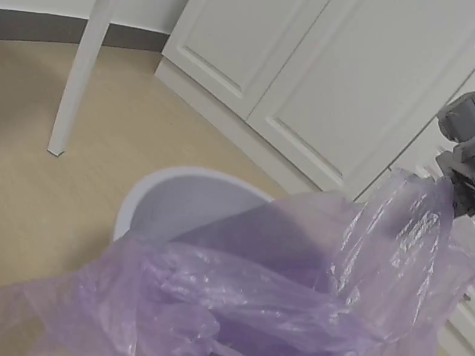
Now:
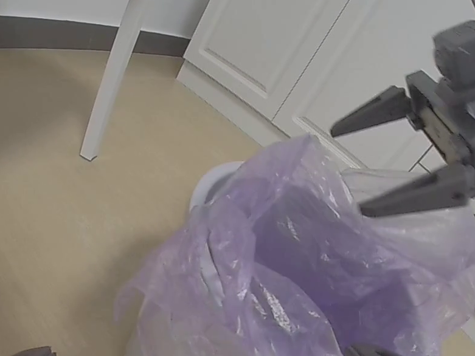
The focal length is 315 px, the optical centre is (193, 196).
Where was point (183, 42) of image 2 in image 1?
[162, 38]
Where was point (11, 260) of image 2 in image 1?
out of view
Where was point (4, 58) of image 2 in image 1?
out of view
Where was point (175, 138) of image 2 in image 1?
[146, 135]
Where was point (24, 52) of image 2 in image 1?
[1, 44]
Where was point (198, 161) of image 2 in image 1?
[167, 158]
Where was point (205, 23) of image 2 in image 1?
[184, 21]
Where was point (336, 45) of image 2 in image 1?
[311, 47]
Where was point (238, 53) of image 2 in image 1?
[214, 51]
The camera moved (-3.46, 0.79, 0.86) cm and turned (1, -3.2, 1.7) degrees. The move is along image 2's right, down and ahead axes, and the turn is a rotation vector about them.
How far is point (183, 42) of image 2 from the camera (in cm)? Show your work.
Match in image 1: (162, 38)
Lens distortion: too large to triangulate
Depth by eye: about 129.9 cm
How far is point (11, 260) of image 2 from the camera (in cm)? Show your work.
Match in image 1: out of view, so can't triangulate
Depth by eye: about 36.0 cm
